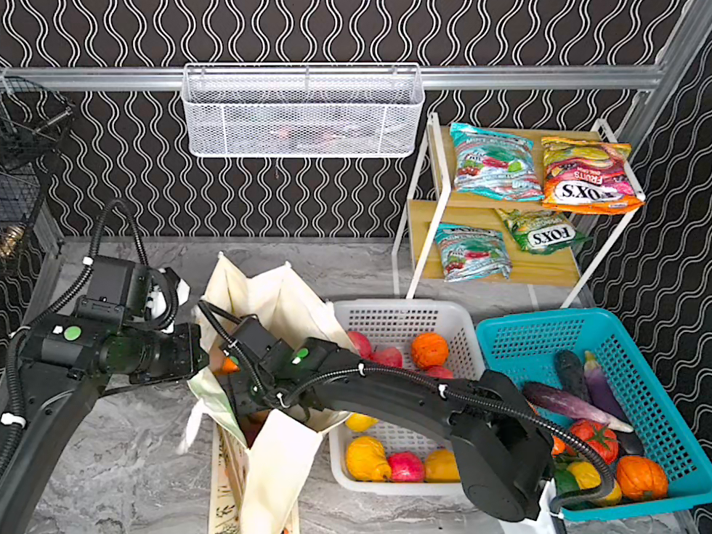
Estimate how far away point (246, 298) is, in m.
0.837
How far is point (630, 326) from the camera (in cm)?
103.3
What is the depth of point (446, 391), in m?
0.541
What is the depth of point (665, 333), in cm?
94.8
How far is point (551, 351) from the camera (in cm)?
102.3
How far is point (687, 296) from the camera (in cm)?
89.4
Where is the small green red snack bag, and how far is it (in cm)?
(466, 252), 93.3 cm
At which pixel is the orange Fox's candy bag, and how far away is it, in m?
(579, 176), 0.806 m
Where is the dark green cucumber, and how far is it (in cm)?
(575, 375), 97.4 cm
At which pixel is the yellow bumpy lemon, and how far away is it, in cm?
(365, 459), 84.7 cm
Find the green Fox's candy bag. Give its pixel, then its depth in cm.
(539, 232), 97.8 cm
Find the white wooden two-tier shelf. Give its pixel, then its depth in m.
(535, 205), 0.803 m
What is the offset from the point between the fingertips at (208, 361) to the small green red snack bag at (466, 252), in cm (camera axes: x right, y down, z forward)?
42.1, -16.7, 17.5
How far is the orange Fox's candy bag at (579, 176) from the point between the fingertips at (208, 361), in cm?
61.0
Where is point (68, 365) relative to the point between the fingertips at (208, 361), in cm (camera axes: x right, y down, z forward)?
-9.0, -2.8, -26.5
